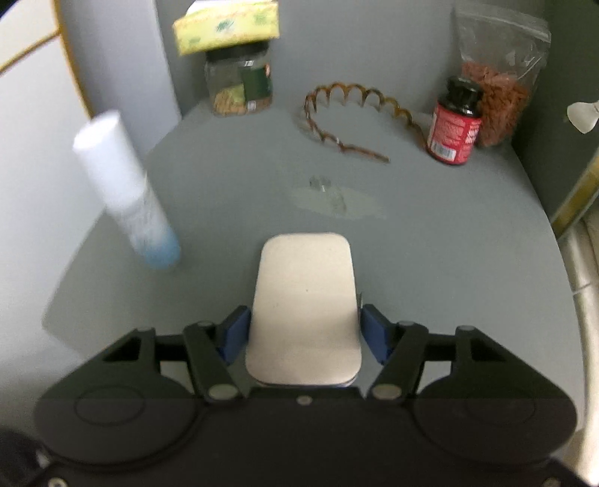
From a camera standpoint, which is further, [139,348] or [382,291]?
[382,291]

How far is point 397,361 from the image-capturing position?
6.7cm

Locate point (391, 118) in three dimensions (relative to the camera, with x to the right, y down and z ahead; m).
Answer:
(0.101, -0.154, 0.296)

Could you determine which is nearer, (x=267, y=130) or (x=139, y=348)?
(x=139, y=348)

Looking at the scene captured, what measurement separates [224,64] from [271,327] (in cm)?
32.8

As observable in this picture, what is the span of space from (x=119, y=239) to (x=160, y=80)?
0.355m

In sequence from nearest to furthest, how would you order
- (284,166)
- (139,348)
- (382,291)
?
1. (139,348)
2. (382,291)
3. (284,166)

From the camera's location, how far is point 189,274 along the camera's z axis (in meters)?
0.187

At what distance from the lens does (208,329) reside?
0.090 metres

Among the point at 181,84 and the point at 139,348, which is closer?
the point at 139,348

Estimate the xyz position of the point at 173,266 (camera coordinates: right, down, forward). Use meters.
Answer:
(-0.099, 0.014, 0.191)

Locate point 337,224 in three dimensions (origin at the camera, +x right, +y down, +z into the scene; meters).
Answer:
(0.023, -0.017, 0.207)

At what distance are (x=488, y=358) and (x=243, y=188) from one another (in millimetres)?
217

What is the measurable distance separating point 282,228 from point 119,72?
0.418 meters

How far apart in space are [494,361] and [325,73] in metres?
0.380

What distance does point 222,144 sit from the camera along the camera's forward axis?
274 millimetres

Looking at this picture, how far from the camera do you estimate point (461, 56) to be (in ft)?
0.790

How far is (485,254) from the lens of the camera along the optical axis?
18.8 centimetres

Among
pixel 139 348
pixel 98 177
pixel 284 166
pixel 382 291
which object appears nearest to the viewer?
pixel 139 348

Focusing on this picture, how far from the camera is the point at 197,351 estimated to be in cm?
7.0

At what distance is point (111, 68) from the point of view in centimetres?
29.6

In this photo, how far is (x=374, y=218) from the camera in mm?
210

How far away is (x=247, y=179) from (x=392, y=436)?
0.755 ft
